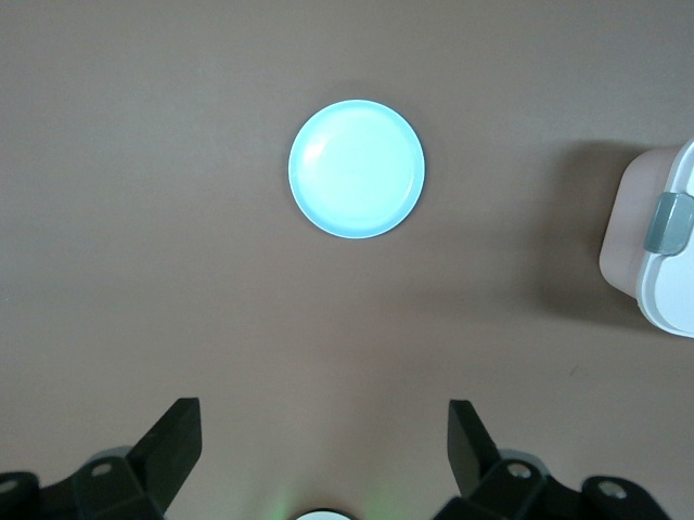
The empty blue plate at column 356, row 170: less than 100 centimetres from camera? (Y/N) Y
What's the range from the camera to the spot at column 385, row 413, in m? Around 0.662 metres.
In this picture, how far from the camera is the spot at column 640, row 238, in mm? Maybe 490 millimetres.
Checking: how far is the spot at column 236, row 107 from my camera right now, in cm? The depth is 57.6 centimetres.
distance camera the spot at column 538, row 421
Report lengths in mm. 657 millimetres, roughly.
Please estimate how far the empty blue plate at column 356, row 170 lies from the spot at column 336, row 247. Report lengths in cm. 11.3 centimetres
